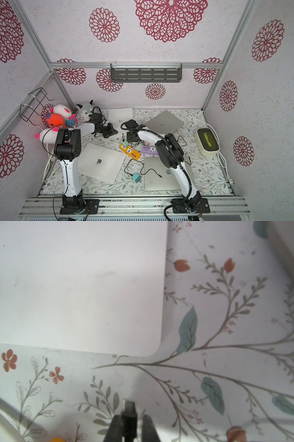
Looking through the camera, the plug at (129, 415) is about 10 cm away.
